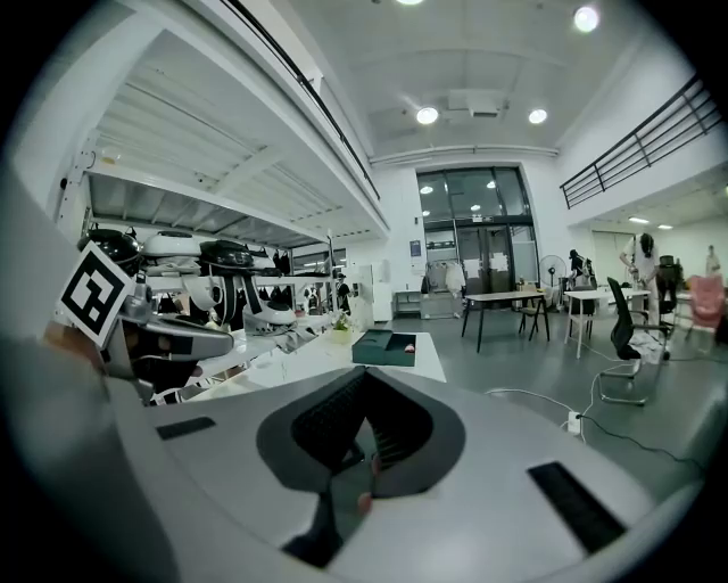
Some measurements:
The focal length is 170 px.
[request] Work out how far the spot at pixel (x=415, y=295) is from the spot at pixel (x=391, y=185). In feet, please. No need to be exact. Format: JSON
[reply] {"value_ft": 12}
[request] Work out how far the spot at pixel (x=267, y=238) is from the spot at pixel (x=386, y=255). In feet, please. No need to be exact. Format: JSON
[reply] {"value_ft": 13}
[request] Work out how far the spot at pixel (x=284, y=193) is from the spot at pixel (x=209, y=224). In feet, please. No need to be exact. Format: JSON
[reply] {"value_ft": 7}
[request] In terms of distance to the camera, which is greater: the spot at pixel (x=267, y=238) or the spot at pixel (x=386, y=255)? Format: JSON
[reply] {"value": "spot at pixel (x=386, y=255)"}
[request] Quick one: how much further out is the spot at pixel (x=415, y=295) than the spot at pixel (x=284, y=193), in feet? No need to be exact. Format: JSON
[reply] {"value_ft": 7}
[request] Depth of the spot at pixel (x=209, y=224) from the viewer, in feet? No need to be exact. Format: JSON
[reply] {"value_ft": 3}
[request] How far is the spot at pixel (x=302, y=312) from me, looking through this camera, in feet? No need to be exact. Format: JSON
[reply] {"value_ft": 6}
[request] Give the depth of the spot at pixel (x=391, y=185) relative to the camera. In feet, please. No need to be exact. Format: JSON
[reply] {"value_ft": 16}
